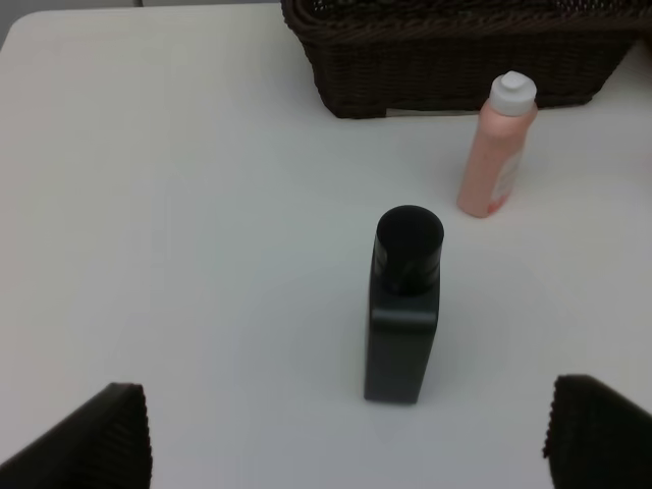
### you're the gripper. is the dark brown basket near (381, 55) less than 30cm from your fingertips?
no

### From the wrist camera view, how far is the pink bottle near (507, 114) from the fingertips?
Around 30.2cm to the pink bottle near (507, 114).

